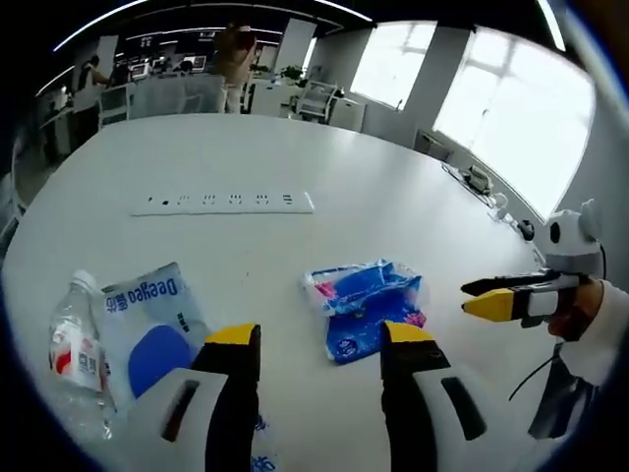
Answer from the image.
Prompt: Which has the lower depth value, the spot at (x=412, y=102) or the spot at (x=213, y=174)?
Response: The spot at (x=213, y=174).

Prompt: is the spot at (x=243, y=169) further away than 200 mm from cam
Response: Yes.

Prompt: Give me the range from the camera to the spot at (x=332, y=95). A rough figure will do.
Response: 2558 mm.

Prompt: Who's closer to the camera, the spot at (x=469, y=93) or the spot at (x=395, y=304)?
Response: The spot at (x=395, y=304).

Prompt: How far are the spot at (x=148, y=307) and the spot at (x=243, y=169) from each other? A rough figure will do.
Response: 298 mm.

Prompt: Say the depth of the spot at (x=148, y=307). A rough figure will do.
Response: 133 mm.

